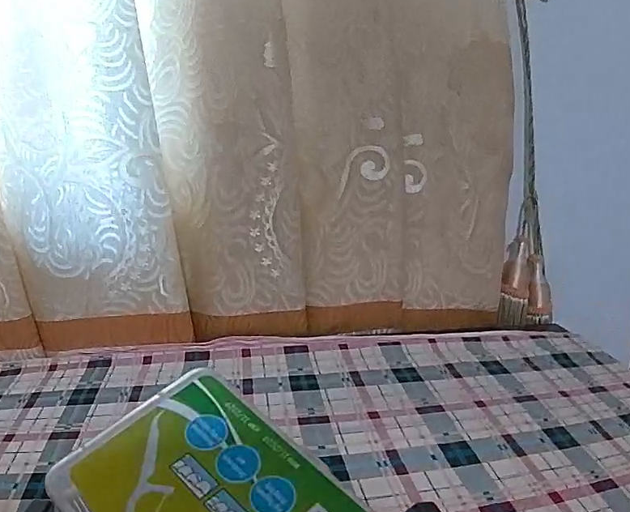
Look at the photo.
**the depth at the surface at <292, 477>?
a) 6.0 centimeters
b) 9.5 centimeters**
b) 9.5 centimeters

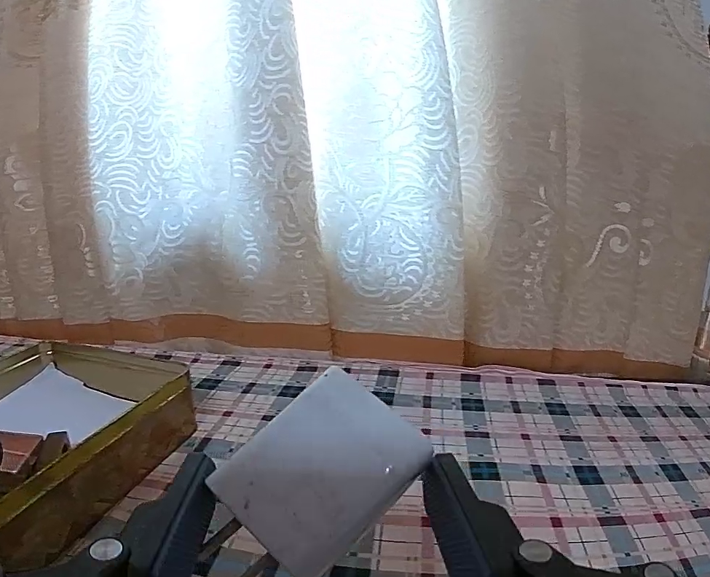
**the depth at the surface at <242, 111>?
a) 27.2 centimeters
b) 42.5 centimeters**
b) 42.5 centimeters

